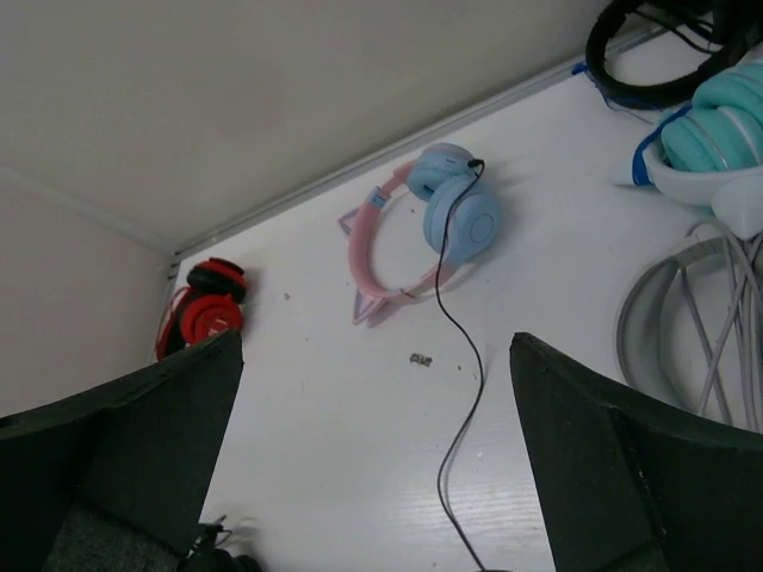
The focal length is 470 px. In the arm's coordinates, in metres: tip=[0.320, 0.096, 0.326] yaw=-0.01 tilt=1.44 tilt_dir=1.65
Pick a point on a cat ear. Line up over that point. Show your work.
Cat ear: at (366, 304)
Spot straight below the gripper: (613, 473)
Offset right in the image: about -0.232 m
Offset up in the image: about 0.210 m
Image right, in the arm's axes = (cos(yaw), sin(yaw)) = (cos(-0.01), sin(-0.01)) = (1.000, -0.010)
Image up, in the arm's axes = (-sin(yaw), cos(yaw)) = (0.010, 1.000)
Move = offset right * image right + offset up * image up = -0.232 * (1.000, -0.010) + 0.210 * (0.010, 1.000) = (-0.230, 0.212) m
Goal = tip + move = (0.320, 0.096) + (-0.230, 0.212) = (0.090, 0.308) m
Length of the move = sqrt((-0.230)^2 + 0.212^2) = 0.313 m
Lined up before the move (within 0.02 m)? 0.313 >= 0.02, so no
